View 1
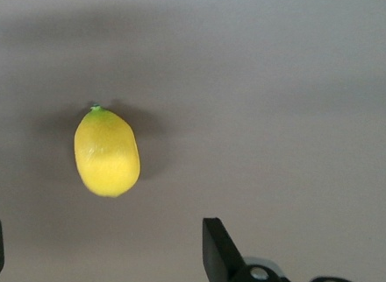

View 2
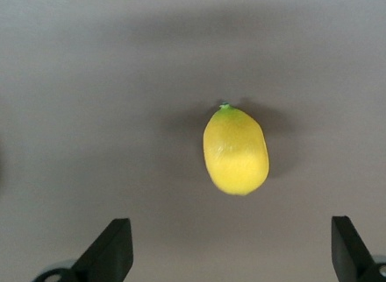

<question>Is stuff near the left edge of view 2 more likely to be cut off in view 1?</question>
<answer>Yes.</answer>
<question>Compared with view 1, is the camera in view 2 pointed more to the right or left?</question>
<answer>Left.</answer>
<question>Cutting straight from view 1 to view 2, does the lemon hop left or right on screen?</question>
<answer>Right.</answer>
